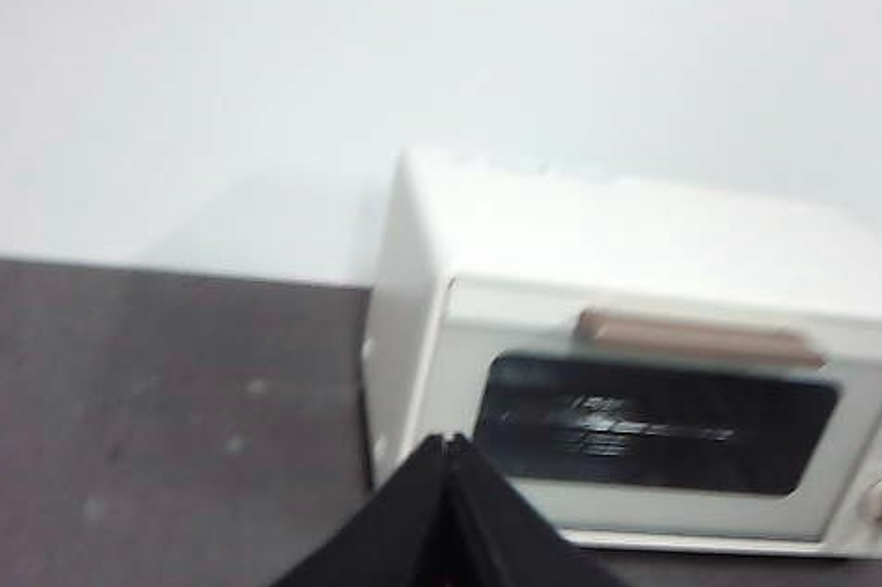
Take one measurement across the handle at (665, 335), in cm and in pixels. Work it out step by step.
Actual span ≈ 13.6 cm
Endpoints: (577, 325), (822, 354)
Span in the image = √((822 − 577)² + (354 − 325)²) = 247 px
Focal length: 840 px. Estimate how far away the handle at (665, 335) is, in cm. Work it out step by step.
Distance = focal length × actual span / span in the image = 840 × 13.6 / 247 = 46.3 cm
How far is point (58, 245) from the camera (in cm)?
77.2
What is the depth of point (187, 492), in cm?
54.2
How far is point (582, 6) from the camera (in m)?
0.764
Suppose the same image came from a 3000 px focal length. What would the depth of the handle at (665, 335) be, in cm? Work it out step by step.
Distance = focal length × actual span / span in the image = 3000 × 13.6 / 247 = 165.2 cm
